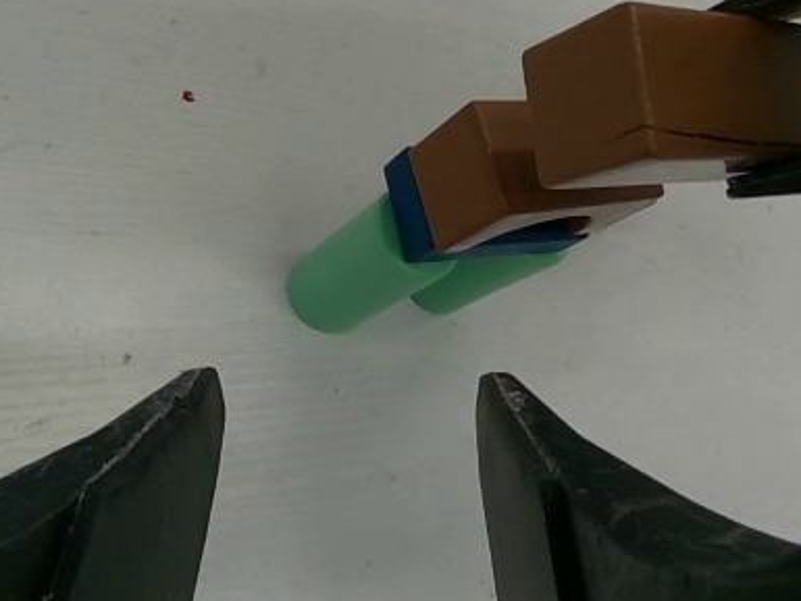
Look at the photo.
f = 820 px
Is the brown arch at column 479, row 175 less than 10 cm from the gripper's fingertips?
Yes
